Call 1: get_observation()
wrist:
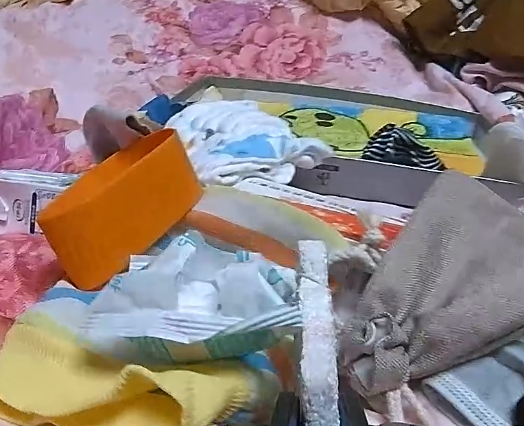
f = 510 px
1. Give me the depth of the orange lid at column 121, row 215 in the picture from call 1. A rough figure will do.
around 0.23 m
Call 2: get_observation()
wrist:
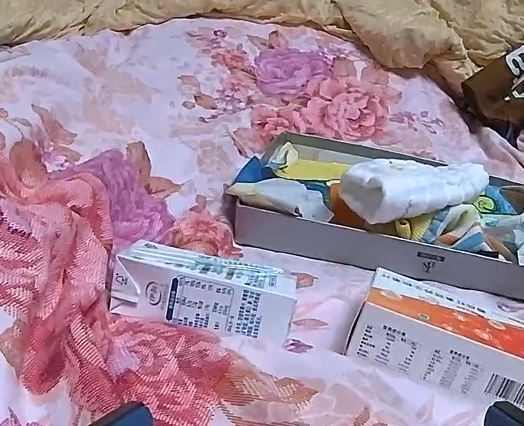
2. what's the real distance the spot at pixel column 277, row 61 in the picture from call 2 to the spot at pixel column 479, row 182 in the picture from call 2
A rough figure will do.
around 0.47 m
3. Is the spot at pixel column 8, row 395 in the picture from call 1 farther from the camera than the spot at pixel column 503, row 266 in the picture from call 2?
no
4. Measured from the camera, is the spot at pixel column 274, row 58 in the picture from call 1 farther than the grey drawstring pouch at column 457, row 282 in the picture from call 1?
yes
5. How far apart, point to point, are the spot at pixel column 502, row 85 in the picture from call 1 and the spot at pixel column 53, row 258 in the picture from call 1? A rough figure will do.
around 0.68 m
